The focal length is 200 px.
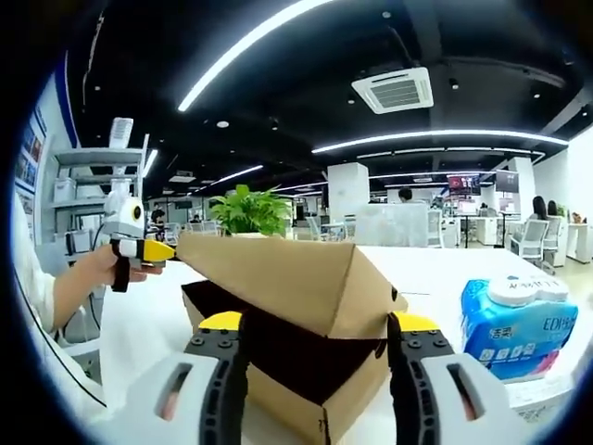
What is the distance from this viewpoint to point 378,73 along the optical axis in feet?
5.40

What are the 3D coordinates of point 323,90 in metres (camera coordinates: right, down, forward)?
(0.168, -1.981, 2.347)

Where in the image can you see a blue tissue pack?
(514, 324)

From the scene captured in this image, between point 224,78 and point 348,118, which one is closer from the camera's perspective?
point 224,78

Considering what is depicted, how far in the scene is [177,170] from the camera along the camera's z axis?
4226 mm

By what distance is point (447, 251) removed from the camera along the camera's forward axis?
75.6 cm

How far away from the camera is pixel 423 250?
83.8 cm

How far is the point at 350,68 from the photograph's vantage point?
1.85 metres

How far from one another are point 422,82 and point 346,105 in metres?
1.41

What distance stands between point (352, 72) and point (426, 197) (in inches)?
155.53

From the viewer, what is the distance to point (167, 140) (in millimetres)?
2835

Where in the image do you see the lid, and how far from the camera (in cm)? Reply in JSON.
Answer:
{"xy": [286, 273], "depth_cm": 9.4}

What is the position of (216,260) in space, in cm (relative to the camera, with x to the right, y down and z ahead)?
(-7.5, 2.7, 13.8)

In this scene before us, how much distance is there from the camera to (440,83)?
1.79 m

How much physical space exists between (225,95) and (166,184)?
3.82 m

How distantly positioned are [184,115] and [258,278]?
3.59 metres

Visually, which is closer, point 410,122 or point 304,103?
point 304,103

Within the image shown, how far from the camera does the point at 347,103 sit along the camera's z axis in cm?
265.9

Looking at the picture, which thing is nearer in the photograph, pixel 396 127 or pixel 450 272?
pixel 450 272
